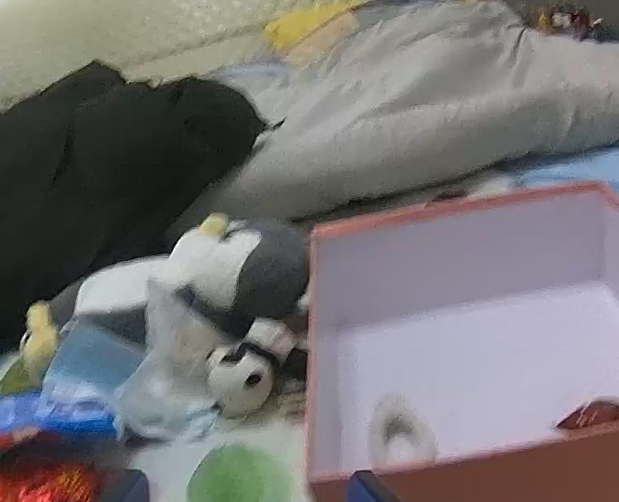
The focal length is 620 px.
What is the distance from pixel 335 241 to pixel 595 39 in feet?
5.655

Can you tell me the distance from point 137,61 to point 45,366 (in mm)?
1678

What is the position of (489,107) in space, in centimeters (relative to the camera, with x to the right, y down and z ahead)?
(26.8, -21.7, 87.0)

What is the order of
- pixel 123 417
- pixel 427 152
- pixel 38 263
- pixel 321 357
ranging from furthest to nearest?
pixel 427 152
pixel 38 263
pixel 123 417
pixel 321 357

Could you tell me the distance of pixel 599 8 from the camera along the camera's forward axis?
77.34 inches

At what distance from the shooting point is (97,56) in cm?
198.6

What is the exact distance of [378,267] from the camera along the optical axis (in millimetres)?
623

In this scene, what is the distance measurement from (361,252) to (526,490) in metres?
0.340

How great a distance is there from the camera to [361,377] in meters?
0.570

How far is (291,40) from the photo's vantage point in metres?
1.718

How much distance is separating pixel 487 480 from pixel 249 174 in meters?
0.589

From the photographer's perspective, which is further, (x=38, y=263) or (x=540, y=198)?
(x=38, y=263)

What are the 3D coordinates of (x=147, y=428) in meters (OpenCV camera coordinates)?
(-0.151, 0.165, 0.543)

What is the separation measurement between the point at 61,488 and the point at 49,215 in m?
0.412

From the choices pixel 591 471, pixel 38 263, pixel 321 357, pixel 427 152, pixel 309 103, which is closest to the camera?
pixel 591 471

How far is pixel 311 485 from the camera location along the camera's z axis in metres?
0.311

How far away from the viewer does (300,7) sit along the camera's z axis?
6.435 feet

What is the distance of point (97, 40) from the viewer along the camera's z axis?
1.968 meters

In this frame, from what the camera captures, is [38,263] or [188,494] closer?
[188,494]

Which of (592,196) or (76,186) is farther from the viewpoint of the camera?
(76,186)

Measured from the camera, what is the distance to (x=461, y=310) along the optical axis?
0.635 meters

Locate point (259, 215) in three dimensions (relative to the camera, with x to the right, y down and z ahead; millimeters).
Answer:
(-68, -49, 838)

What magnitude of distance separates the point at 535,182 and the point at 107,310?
0.629m
